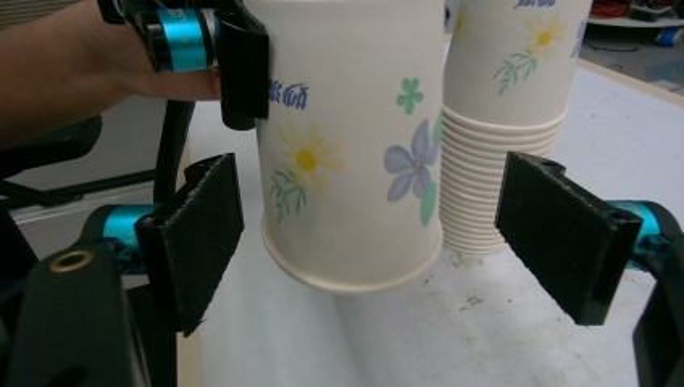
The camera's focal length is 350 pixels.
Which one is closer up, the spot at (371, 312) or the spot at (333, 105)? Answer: the spot at (333, 105)
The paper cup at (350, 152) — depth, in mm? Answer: about 95mm
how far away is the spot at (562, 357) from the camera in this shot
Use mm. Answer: about 185mm
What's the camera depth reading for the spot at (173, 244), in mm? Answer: about 72mm
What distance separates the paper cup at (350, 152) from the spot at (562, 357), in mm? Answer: about 176mm
